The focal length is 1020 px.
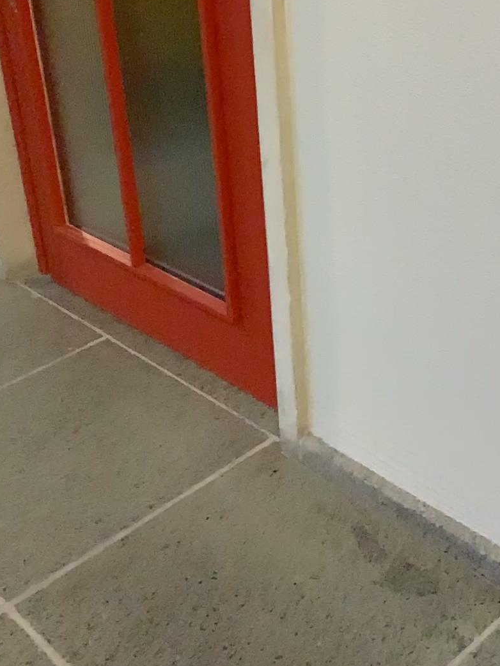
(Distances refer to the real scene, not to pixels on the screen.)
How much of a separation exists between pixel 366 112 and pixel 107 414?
3.62 feet

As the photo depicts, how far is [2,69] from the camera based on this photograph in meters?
2.79

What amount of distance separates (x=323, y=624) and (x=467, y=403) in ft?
1.55

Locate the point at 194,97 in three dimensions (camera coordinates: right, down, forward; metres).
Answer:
(-0.19, -0.81, 3.46)

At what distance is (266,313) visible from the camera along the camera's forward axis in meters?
2.27

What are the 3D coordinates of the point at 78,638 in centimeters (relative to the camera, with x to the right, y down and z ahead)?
(-31, 54, 191)

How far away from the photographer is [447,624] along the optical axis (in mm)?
1863

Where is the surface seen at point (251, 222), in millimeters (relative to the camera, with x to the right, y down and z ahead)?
(3, -241, 2209)

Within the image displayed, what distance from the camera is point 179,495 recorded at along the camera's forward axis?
7.29 ft

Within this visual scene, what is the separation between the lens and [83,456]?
2362mm

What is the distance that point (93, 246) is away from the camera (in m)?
2.85

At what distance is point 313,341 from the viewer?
6.90 feet

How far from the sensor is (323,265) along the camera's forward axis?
199 cm

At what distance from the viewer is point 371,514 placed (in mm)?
2104
